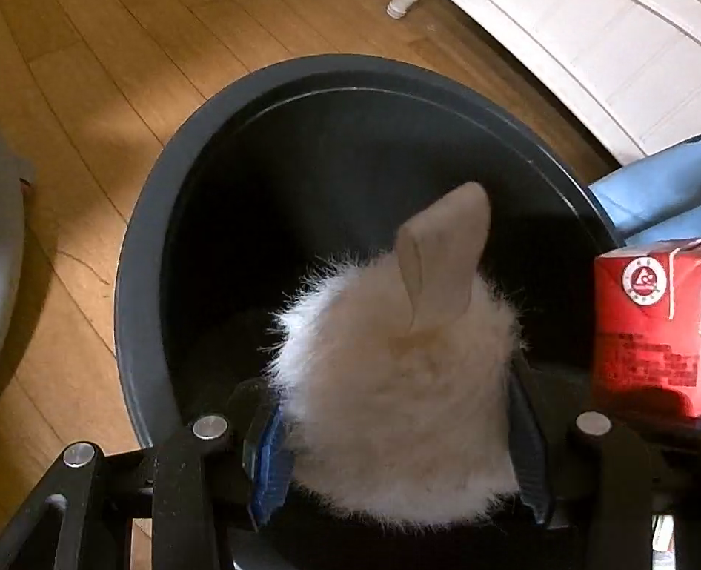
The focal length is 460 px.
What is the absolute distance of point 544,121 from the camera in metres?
1.221

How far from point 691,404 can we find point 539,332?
21.4cm

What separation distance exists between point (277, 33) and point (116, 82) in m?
0.392

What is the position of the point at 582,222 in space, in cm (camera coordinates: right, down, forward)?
(14.4, -3.6, 25.8)

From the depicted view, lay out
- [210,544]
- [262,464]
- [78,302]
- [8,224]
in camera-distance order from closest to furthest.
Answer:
1. [210,544]
2. [262,464]
3. [8,224]
4. [78,302]

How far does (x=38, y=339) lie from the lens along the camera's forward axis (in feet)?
1.526

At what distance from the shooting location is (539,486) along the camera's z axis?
72mm

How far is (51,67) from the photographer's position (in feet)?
1.977

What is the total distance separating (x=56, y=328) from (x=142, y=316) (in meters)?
0.479

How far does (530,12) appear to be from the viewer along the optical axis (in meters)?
0.930

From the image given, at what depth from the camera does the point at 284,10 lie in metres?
0.929

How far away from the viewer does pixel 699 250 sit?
0.283 ft

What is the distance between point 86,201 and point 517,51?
1.054m

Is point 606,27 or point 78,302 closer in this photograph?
point 78,302

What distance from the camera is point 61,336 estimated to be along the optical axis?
0.483m

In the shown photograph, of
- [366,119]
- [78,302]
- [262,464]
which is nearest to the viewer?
[262,464]

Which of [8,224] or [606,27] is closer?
[8,224]

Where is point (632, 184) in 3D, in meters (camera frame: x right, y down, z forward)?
(0.201, -0.068, 0.277)

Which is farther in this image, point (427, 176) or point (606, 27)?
point (606, 27)

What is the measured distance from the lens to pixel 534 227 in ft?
0.919

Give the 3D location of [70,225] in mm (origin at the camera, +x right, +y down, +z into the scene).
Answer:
(-385, -67, 537)

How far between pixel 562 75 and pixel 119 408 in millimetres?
1175

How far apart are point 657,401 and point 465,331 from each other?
56 mm
